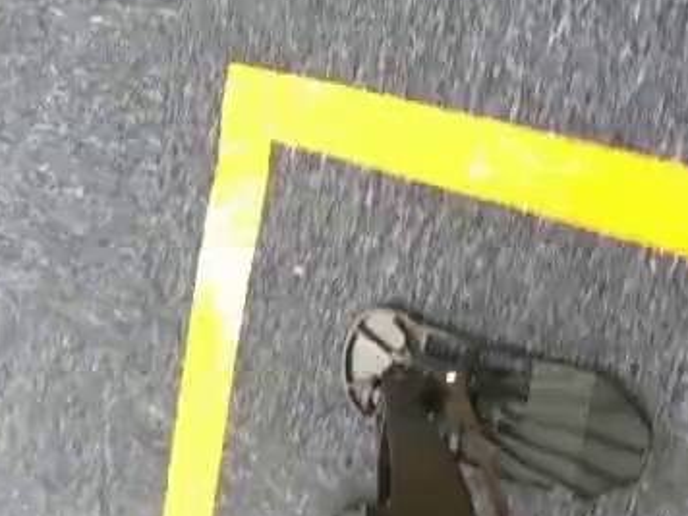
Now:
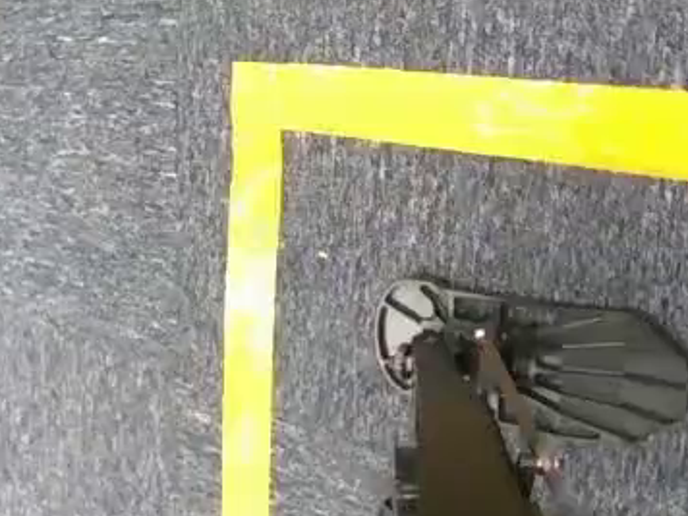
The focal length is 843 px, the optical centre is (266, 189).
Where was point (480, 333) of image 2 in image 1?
[451, 376]
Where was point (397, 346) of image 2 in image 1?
[364, 375]
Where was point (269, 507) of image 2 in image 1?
[213, 508]
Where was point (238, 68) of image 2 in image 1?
[234, 71]
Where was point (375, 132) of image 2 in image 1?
[368, 157]
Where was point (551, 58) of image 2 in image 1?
[555, 112]
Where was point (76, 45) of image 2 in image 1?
[67, 20]
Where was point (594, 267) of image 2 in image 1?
[569, 323]
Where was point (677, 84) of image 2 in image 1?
[677, 156]
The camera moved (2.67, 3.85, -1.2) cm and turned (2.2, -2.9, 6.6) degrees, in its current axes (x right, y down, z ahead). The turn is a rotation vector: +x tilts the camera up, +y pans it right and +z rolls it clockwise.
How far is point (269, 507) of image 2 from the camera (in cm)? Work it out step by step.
In image 1: (213, 508)
Lens distortion: small
With the camera's turn undone = (213, 508) rotated by (-2.2, 2.9, -6.6) degrees = (295, 547)
Disparity in y = 547 - 507 = 40 px
Pixels from centre = 547 - 189 = 358 px
Depth = (focal length × move down - pixels from centre × move ahead) / disparity = (843 × 3.85 - 358 × (-1.2)) / 40 = (3245.55 - (-429.6)) / 40 = 3675.15 / 40 = 91.9 cm
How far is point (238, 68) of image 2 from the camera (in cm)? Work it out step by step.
In image 1: (234, 71)
Lens distortion: small
With the camera's turn undone = (234, 71) rotated by (-2.2, 2.9, -6.6) degrees = (265, 106)
Disparity in y = 106 - 68 = 38 px
Pixels from centre = 106 - 189 = -83 px
Depth = (focal length × move down - pixels from centre × move ahead) / disparity = (843 × 3.85 - (-83) × (-1.2)) / 38 = (3245.55 - 99.6) / 38 = 3145.95 / 38 = 82.8 cm
